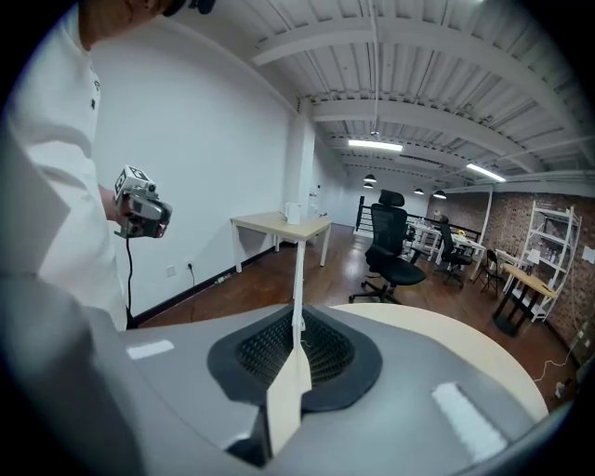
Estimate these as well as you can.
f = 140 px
In the actual world, the surface at (284,252) is how far from the surface at (369,176)? Roughly is fine.
Answer:
4.5 m.
Give me the range from the camera to the surface at (191,244). Roughly is fine.
Answer:
1.2 m.
For the surface at (414,159) and the surface at (272,211), whose distance to the camera is larger?
Answer:
The surface at (414,159).
Could you estimate how far the surface at (369,176) is from the camera? Roughly is fine.
Answer:
4.7 m.
Distance of the surface at (284,252) from the lens? Roughly is fine.
Answer:
2.5 m.
From the camera, how far is the surface at (374,293)? Roughly is fine.
Answer:
1.4 m.
Depth estimate for the surface at (285,123), please. Roughly is fine.
Answer:
2.0 m.
